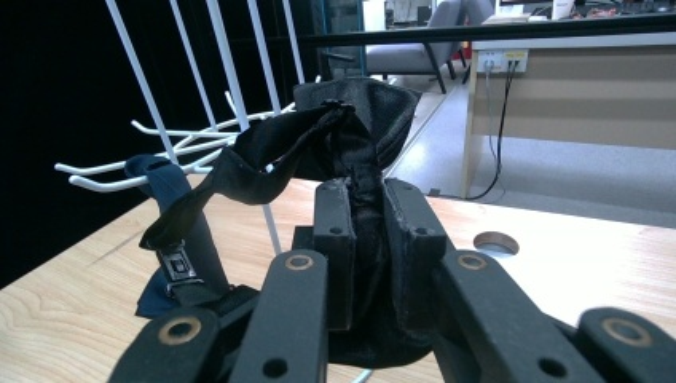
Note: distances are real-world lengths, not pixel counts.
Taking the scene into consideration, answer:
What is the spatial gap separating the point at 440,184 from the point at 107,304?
1.632 meters

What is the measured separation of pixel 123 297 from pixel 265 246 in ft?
0.556

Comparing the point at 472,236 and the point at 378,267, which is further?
the point at 472,236

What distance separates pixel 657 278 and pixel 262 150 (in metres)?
0.419

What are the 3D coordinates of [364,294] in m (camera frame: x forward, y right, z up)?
(0.091, 0.007, -0.027)

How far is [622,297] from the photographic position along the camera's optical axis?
0.324 metres

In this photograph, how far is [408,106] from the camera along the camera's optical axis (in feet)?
0.407

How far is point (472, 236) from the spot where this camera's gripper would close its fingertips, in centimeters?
35.0

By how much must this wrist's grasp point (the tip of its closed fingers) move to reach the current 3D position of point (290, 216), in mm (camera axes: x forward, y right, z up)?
(392, -76, -30)

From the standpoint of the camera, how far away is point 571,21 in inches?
34.04

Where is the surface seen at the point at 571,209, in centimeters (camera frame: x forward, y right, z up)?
(147.7, 100.5, -8.0)

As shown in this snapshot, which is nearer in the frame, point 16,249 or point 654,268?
point 654,268

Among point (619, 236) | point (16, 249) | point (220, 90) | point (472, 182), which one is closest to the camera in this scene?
point (619, 236)

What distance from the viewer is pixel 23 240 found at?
0.962m

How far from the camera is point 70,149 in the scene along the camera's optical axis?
1.023m

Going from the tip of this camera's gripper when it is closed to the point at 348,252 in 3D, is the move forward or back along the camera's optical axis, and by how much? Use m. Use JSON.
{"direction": "back", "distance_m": 0.036}

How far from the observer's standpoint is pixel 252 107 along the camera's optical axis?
146.1 centimetres

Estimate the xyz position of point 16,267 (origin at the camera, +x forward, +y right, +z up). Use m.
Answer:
(0.961, -0.894, -0.212)

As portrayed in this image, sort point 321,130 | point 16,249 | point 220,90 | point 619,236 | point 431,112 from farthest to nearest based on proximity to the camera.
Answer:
point 431,112 → point 220,90 → point 16,249 → point 619,236 → point 321,130

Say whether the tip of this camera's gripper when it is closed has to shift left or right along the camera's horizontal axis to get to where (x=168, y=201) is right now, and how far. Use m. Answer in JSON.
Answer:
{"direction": "left", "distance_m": 0.087}

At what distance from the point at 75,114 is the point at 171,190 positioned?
1.128 meters

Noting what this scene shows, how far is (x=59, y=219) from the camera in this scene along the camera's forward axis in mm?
1032

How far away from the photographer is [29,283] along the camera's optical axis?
0.437 metres

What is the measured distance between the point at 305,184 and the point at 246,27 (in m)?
0.972

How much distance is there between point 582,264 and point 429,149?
1.873 metres

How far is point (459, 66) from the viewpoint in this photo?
378.8 centimetres
